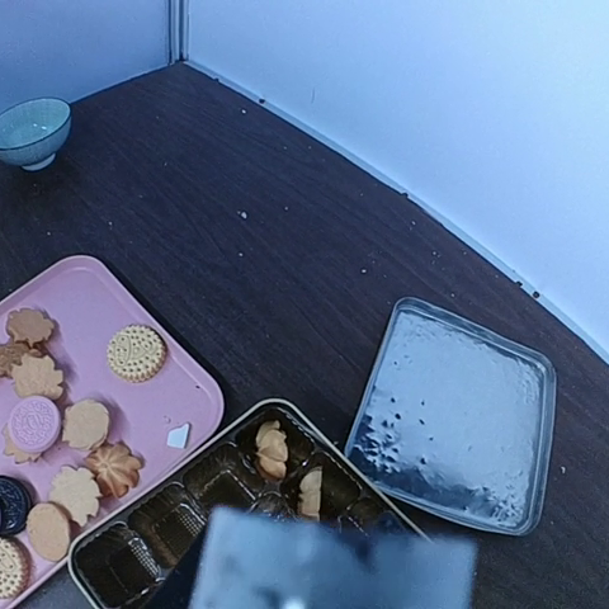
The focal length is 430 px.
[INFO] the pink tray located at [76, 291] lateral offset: left 0.203 meters
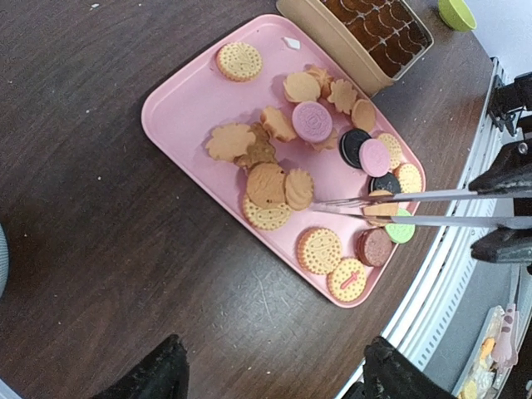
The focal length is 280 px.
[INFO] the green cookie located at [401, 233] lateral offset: right 0.150 meters
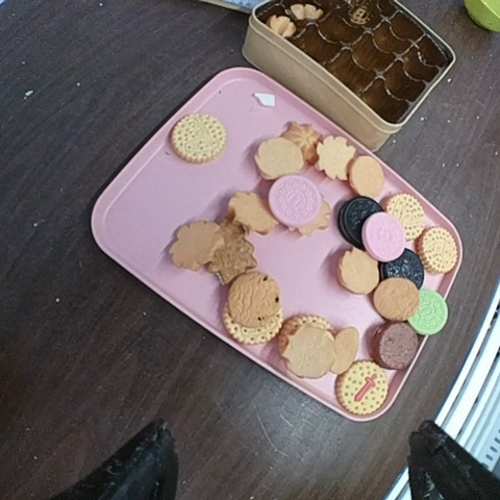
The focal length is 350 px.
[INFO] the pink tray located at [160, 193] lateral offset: left 0.110 meters
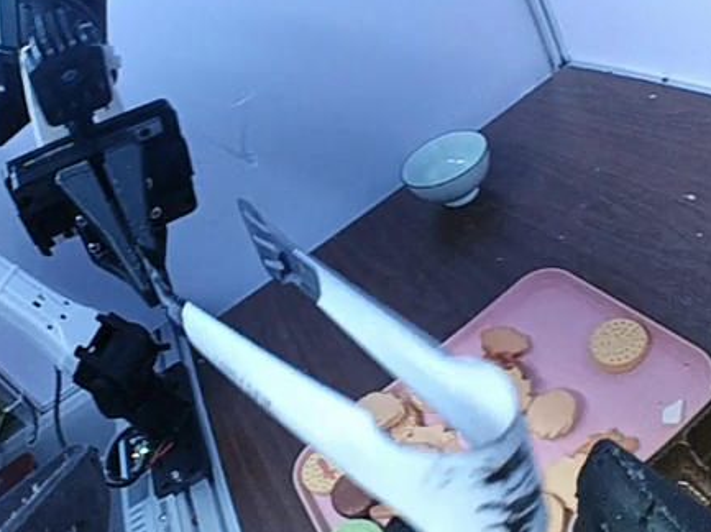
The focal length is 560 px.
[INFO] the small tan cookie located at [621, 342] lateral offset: right 0.224 meters
